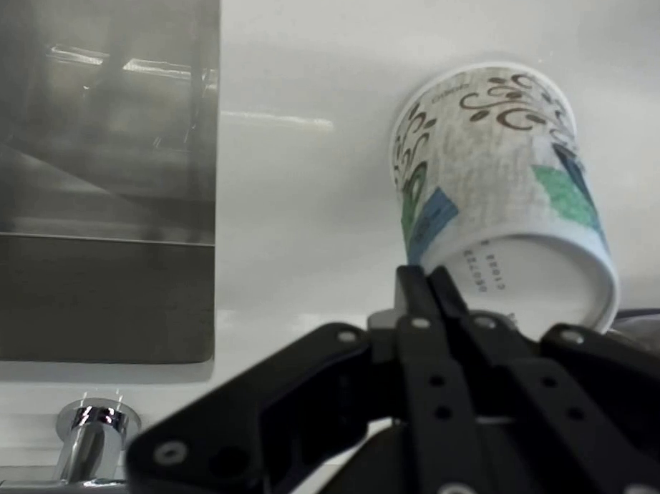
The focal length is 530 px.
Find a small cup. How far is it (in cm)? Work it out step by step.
Position in the image: (500, 221)
Edges: (403, 235), (587, 184)
Size in pixels = sqrt((587 - 403)^2 + (235 - 184)^2) = 191 px
Real size: about 6.0 cm
Depth = focal length * real size / size in pixels = 530 * 6.0 / 191 = 16.6 cm
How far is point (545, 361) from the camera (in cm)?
10.4
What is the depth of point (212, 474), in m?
0.09
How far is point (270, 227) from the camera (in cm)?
28.5
